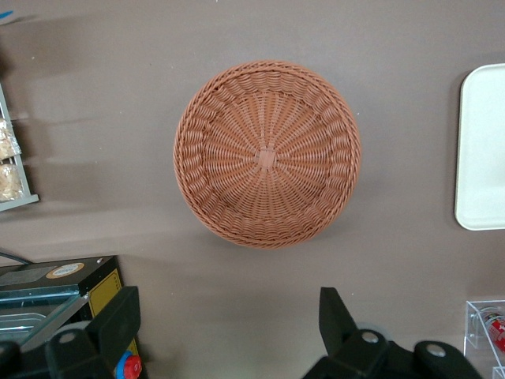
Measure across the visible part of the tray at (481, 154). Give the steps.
Real span ≈ 26.0 cm
Opposite edges: (480, 67), (480, 229)
Span in the image = 229 − 67 = 162 px
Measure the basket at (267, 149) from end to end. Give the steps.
Real span ≈ 28.9 cm
Opposite edges: (267, 61), (267, 248)
Span in the image = 248 − 61 = 187 px
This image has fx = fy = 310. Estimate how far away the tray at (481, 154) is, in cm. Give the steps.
Depth = focal length × real span / span in the image = 310 × 26.0 / 162 = 49.8 cm
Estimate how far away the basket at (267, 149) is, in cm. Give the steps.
Depth = focal length × real span / span in the image = 310 × 28.9 / 187 = 47.9 cm
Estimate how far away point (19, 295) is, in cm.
48.7
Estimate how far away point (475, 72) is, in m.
0.466
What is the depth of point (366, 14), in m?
0.466
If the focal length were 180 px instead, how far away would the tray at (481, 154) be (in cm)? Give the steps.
Depth = focal length × real span / span in the image = 180 × 26.0 / 162 = 28.9 cm
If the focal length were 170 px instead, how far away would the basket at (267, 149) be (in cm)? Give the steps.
Depth = focal length × real span / span in the image = 170 × 28.9 / 187 = 26.3 cm
